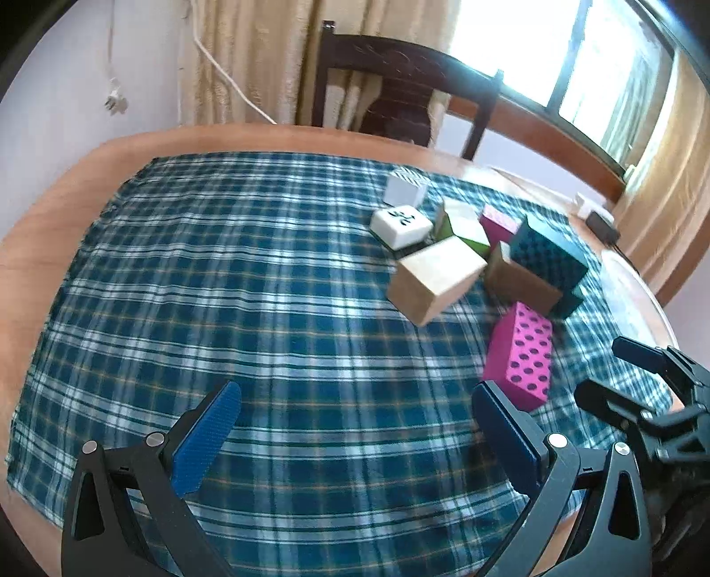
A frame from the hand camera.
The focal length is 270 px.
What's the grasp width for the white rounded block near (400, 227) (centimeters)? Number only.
3.7
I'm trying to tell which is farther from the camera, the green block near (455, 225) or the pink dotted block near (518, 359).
green block
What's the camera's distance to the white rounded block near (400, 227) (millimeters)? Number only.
187
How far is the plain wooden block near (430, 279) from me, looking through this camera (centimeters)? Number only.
14.1
